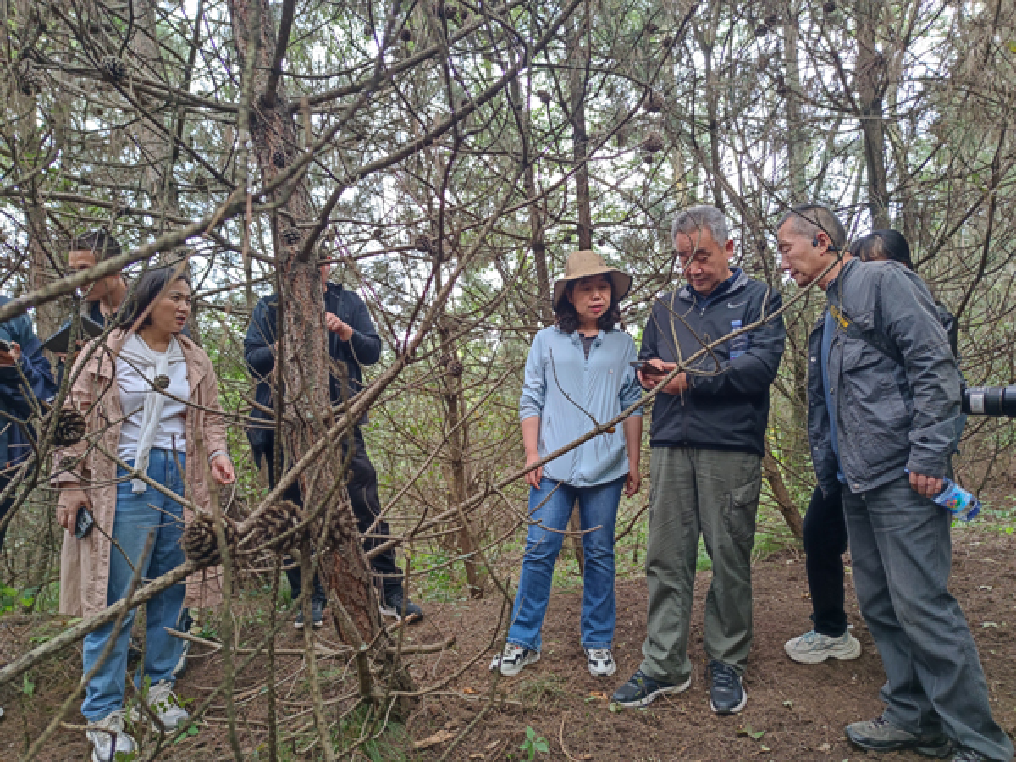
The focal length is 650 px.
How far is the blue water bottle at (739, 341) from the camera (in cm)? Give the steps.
Edge pixels: (738, 319), (736, 358)
Actual size ≈ 18.5 cm
Size in pixels = √((738 − 736)² + (358 − 319)²) = 39 px
Distance = focal length × actual size / size in pixels = 650 × 18.5 / 39 = 308.3 cm
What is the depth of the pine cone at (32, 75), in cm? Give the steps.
Edge pixels: (29, 59), (29, 95)
Actual size ≈ 13.0 cm
Size in pixels = 95 − 59 = 36 px
Distance = focal length × actual size / size in pixels = 650 × 13.0 / 36 = 234.7 cm
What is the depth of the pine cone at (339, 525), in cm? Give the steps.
Edge pixels: (341, 503), (338, 547)
Actual size ≈ 11.8 cm
Size in pixels = √((341 − 338)² + (547 − 503)²) = 44 px
Distance = focal length × actual size / size in pixels = 650 × 11.8 / 44 = 174.3 cm
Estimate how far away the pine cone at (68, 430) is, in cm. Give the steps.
Edge pixels: (69, 409), (69, 446)
Actual size ≈ 10.0 cm
Size in pixels = 446 − 409 = 37 px
Distance = focal length × actual size / size in pixels = 650 × 10.0 / 37 = 175.7 cm
